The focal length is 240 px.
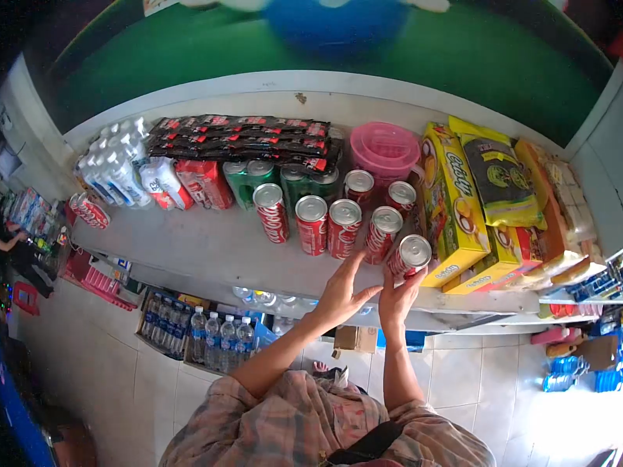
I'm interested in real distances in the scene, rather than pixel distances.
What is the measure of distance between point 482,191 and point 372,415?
0.385m

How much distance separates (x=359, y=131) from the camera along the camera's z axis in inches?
17.61

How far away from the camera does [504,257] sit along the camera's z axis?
284mm

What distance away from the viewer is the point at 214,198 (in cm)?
52.1

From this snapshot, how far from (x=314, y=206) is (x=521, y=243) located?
378 millimetres

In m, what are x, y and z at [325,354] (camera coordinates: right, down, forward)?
(0.069, 0.667, 1.201)

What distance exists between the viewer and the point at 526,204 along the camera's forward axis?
0.940ft

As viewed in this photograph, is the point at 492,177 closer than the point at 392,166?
Yes

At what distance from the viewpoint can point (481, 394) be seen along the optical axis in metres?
1.029

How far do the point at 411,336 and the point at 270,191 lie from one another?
42.16 inches

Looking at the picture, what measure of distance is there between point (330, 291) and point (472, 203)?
281 mm

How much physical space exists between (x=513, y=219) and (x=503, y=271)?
0.312ft

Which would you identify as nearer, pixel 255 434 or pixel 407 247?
pixel 255 434

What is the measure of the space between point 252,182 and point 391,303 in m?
0.353

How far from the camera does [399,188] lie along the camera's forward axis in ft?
1.376

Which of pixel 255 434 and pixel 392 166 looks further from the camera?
pixel 392 166

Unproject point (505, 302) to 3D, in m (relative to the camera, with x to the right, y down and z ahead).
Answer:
(0.486, 0.167, 0.434)

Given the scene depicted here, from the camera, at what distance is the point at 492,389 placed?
1033mm

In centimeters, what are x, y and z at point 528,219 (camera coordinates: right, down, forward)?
(37.4, -3.4, 28.6)

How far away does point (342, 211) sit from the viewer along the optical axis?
397 millimetres

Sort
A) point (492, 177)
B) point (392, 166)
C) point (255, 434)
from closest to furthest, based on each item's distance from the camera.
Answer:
point (255, 434) < point (492, 177) < point (392, 166)

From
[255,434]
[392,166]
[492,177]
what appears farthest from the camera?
[392,166]

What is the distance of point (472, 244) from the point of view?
0.297 m
